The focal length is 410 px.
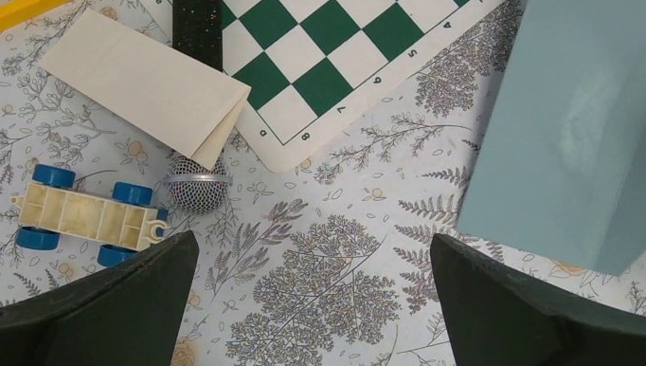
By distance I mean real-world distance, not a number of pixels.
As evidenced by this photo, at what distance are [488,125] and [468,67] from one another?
0.054m

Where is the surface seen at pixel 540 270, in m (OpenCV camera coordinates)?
(0.171, 0.069, 0.320)

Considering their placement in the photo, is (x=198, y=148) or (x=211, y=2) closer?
(x=198, y=148)

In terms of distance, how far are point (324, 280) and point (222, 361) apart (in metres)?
0.106

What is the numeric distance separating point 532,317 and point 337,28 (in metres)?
0.307

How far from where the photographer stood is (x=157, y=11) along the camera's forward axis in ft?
1.144

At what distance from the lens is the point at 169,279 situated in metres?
0.123

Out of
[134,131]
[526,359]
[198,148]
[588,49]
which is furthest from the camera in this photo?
[134,131]

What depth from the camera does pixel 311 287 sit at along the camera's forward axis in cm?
32.5

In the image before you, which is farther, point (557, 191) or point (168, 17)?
point (168, 17)

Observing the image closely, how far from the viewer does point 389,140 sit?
1.094 feet

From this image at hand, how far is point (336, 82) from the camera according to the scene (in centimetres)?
33.8

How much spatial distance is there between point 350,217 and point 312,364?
12.1 cm

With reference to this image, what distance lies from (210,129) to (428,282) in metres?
0.202

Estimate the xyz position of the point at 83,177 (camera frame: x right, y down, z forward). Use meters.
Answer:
(-0.203, -0.004, 0.340)

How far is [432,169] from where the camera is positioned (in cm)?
33.0

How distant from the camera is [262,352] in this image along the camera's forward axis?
1.056 feet

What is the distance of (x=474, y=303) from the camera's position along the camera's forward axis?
10.8cm

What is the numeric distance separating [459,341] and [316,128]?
0.783 ft

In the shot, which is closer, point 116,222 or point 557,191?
point 116,222

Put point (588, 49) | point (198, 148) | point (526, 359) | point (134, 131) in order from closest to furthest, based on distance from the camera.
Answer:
point (526, 359), point (198, 148), point (588, 49), point (134, 131)

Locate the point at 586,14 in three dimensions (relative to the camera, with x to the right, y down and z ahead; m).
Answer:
(0.193, -0.123, 0.301)

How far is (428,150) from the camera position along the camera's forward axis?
1.087 feet
